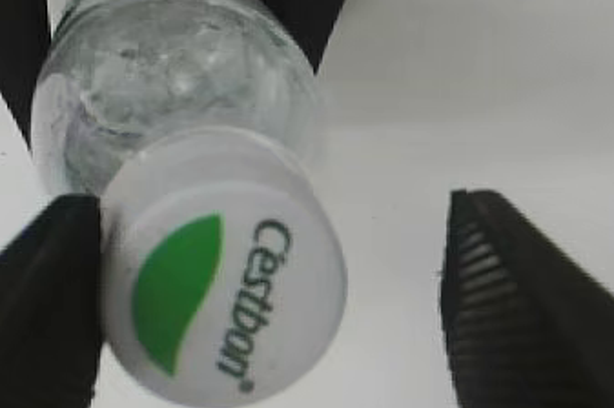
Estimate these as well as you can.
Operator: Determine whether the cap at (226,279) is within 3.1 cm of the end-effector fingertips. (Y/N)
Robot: Y
